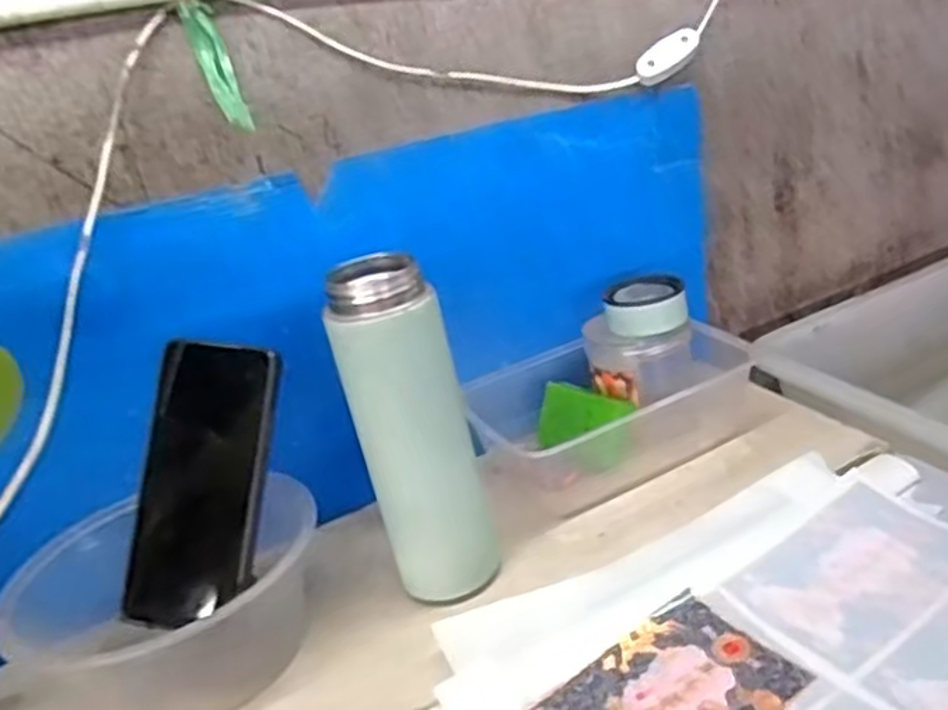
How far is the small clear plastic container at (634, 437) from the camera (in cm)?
66.8
